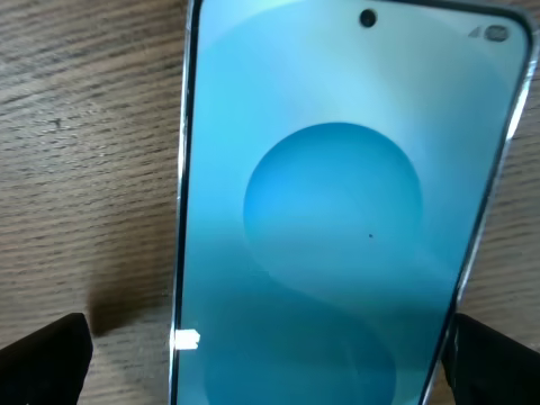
the spot at pixel x=349, y=226 distance from the spot at pixel x=66, y=257 (cm) = 7
camera range to the spot at pixel x=349, y=226 (cm) = 9
direct distance the spot at pixel x=240, y=176–the spot at pixel x=133, y=54 (cm) = 4
the spot at pixel x=66, y=257 distance to camera (cm) = 10
camera depth of the spot at pixel x=73, y=151 (cm) = 9
the spot at pixel x=133, y=54 distance from lens (cm) = 8
camera-to-spot at pixel x=39, y=160 distance (cm) = 9
